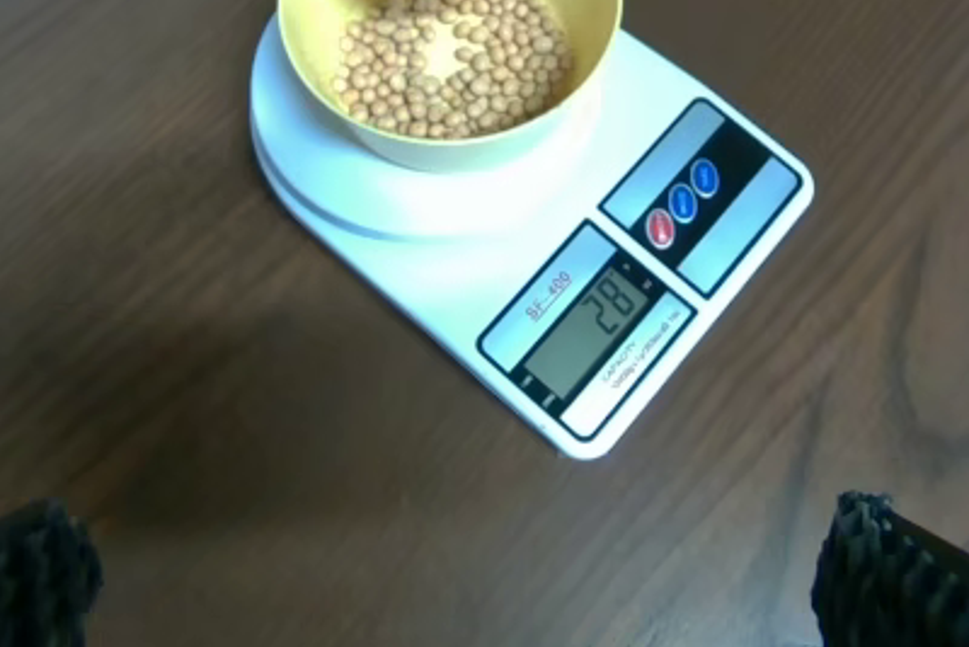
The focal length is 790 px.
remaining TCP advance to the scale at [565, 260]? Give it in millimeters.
Roughly 201 mm
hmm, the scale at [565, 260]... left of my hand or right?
Right
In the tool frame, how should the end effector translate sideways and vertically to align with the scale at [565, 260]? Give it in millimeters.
Right by 40 mm / down by 55 mm
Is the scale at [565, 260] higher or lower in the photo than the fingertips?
Higher
